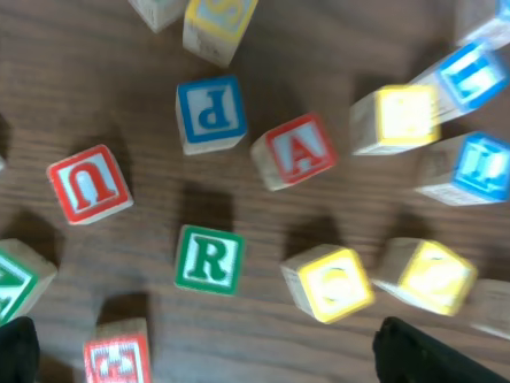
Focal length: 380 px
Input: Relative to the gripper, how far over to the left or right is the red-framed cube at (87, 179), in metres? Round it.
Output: 0.05 m to the left
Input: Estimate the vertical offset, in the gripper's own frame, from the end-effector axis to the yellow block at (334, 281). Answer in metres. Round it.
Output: 0.04 m down
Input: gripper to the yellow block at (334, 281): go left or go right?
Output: Right
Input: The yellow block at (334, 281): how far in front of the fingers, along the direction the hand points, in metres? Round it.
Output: Approx. 0.08 m
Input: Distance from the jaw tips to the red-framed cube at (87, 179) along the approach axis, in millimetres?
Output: Approx. 93 mm
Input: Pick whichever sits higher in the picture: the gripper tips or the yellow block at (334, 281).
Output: The yellow block at (334, 281)
